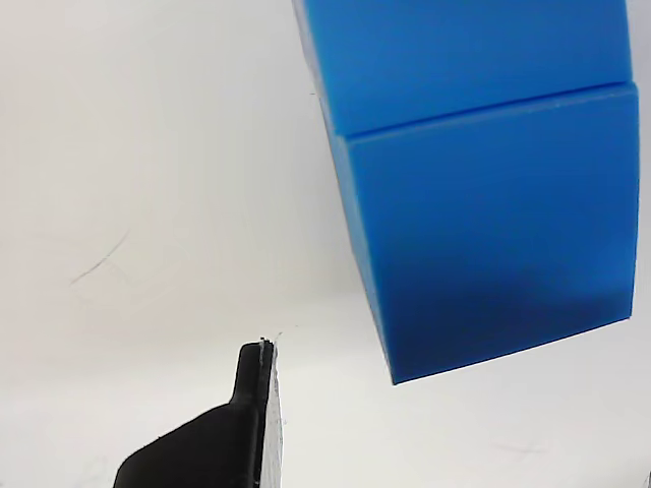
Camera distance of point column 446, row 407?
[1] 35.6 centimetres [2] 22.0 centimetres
2
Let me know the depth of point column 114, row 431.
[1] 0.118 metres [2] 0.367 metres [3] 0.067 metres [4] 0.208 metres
4
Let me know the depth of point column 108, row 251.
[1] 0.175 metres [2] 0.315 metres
1
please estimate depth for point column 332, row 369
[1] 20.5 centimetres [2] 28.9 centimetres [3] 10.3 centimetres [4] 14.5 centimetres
1
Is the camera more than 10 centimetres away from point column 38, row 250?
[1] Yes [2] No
1
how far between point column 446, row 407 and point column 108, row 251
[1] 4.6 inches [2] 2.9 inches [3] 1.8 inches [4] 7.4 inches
1
